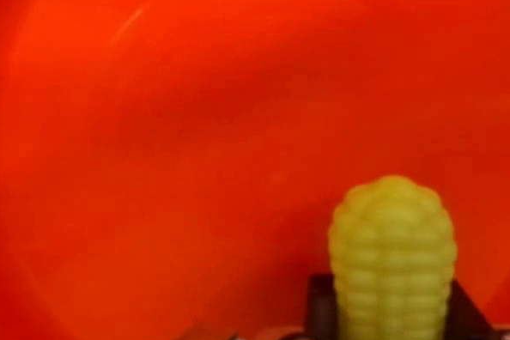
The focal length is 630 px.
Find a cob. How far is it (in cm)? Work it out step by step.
Location: (392, 243)
Edge pixels: (339, 315), (445, 315)
Span in pixels = 445 - 339 = 106 px
Physical span ≈ 2.4 cm
Depth = focal length * physical span / span in pixels = 630 * 2.4 / 106 = 14.3 cm
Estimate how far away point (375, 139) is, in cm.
18.1
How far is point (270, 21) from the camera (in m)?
0.168
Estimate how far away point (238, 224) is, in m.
0.187
